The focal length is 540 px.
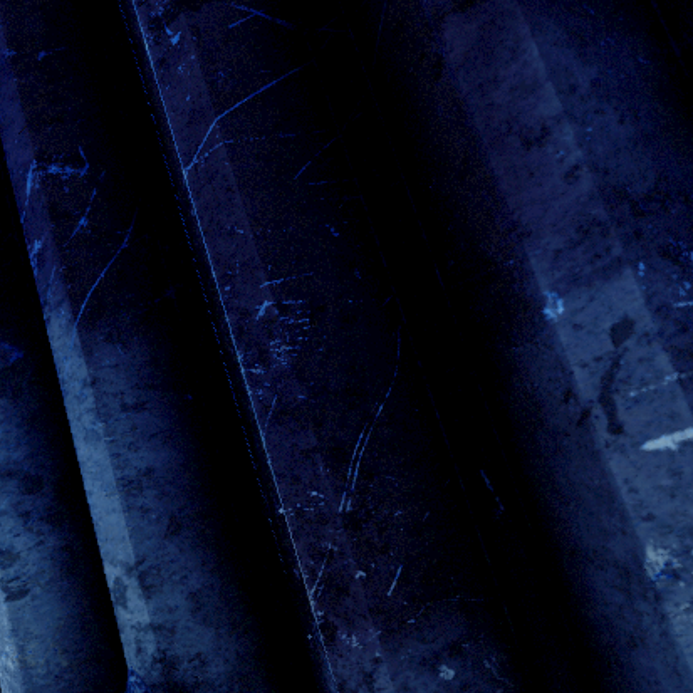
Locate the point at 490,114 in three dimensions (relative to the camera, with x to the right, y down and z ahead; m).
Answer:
(0.19, -0.31, 0.75)

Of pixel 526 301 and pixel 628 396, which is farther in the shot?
pixel 526 301

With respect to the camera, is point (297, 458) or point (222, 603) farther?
point (222, 603)

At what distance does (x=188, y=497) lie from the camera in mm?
1108

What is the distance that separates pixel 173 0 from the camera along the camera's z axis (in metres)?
1.07

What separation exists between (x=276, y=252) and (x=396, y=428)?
1.20 feet

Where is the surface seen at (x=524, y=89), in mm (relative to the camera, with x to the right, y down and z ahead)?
(233, -330, 729)

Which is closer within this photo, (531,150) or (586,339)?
(586,339)

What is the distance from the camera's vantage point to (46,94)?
1325 millimetres

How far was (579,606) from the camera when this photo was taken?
0.75 metres

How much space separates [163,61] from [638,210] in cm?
89

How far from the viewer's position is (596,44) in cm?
75

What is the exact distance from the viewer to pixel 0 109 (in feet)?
4.42

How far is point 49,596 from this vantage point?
1.29 meters

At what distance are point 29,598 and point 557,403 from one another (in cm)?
133

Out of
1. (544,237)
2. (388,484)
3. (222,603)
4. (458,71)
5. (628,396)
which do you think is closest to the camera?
(628,396)

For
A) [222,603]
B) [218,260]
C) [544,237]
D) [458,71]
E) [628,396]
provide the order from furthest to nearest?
[222,603]
[218,260]
[458,71]
[544,237]
[628,396]

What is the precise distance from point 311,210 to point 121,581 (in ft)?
2.72

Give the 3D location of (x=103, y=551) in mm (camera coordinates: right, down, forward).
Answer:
(-510, 434, 1101)

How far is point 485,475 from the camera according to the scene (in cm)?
86

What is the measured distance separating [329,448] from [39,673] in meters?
1.02

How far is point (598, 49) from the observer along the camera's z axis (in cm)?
75

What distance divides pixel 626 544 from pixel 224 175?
85cm
